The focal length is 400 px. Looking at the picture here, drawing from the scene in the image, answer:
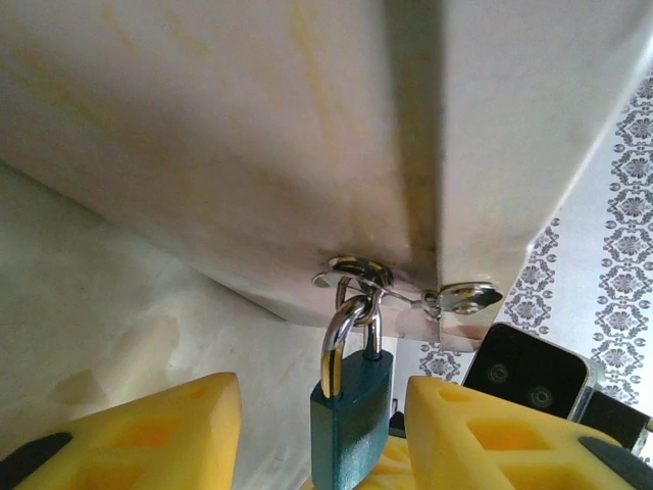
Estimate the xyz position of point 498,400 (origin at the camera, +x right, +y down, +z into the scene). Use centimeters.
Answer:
(3.5, 3.0, 7.7)

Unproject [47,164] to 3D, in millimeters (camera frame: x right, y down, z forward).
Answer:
(-45, -14, 66)

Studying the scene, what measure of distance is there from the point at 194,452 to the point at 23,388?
0.135 feet

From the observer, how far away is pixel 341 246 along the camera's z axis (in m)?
0.08

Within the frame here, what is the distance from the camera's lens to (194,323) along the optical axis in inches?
5.07

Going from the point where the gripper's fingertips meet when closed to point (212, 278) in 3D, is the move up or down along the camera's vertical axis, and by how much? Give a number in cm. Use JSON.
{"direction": "up", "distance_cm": 2.5}

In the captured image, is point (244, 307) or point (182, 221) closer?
point (182, 221)

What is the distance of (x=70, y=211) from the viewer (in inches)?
3.32

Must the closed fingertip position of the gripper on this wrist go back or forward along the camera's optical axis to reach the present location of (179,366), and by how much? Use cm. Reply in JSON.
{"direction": "forward", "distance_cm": 2.9}

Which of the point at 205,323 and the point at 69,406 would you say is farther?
the point at 205,323

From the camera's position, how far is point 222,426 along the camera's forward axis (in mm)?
80

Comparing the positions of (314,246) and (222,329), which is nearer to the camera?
(314,246)

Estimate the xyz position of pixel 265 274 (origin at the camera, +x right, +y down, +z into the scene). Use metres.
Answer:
(-0.014, 0.007, 0.107)

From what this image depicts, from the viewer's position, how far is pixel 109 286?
0.10m

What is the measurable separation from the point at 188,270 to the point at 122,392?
0.126 feet

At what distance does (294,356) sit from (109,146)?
0.18 m

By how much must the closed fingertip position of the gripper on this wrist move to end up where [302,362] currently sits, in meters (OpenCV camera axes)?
(-0.011, 0.031, 0.136)

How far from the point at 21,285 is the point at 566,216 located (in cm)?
73.0

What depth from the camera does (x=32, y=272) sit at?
7.7 centimetres

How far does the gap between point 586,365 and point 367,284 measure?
11.4cm

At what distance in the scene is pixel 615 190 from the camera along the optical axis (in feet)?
2.03

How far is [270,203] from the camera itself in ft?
0.21

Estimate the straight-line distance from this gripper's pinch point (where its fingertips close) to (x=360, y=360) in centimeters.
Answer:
1.3

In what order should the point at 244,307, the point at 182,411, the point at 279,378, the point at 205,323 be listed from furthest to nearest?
the point at 279,378
the point at 244,307
the point at 205,323
the point at 182,411

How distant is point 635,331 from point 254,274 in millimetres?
731

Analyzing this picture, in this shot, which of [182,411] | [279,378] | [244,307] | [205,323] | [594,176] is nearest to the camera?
[182,411]

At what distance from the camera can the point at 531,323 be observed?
0.67 m
